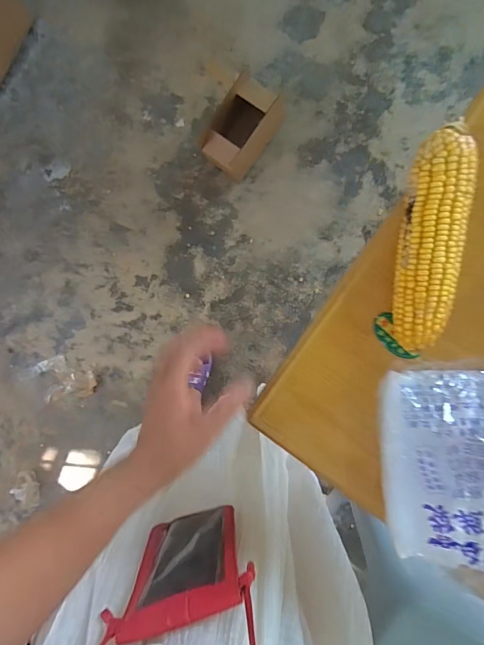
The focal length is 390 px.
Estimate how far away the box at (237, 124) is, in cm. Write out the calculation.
Edge pixels: (269, 89), (216, 167)
Physical span ≈ 23.7 cm
Span in the image = √((269 - 216)² + (167 - 89)²) = 94 px
Depth = focal length · physical span / span in the image = 390 · 23.7 / 94 = 98.3 cm
